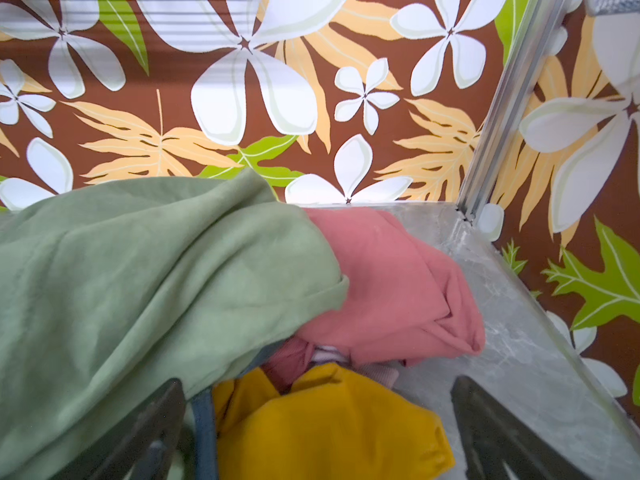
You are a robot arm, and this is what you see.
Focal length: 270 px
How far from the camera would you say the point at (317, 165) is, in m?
0.463 m
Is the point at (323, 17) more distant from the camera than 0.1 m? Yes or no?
Yes
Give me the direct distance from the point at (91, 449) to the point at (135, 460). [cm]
1.1 cm
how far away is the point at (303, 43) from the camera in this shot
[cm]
36.0 cm
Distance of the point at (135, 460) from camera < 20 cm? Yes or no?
Yes
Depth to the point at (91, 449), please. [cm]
6.3 cm
